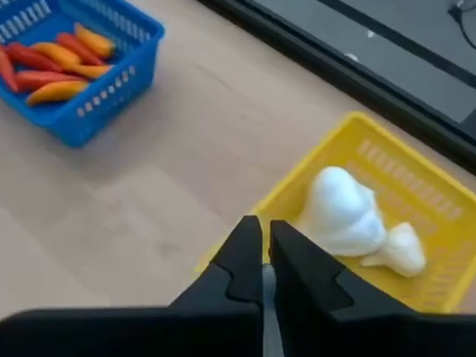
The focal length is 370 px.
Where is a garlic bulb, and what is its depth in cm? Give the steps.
Position in the image: (401, 256)
Edge pixels: (385, 243), (416, 274)
Apparent size = sqrt((416 - 385)**2 + (274 - 243)**2) = 44 px
Actual size ~ 2.9 cm
Distance from the camera = focal length * actual size / apparent size = 370 * 2.9 / 44 = 24.4 cm
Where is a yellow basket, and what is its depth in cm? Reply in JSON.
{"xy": [423, 198], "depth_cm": 23.9}
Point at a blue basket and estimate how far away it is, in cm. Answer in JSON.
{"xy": [17, 3], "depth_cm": 31.0}
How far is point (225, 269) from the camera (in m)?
0.07
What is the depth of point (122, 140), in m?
0.29
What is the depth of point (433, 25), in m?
1.58
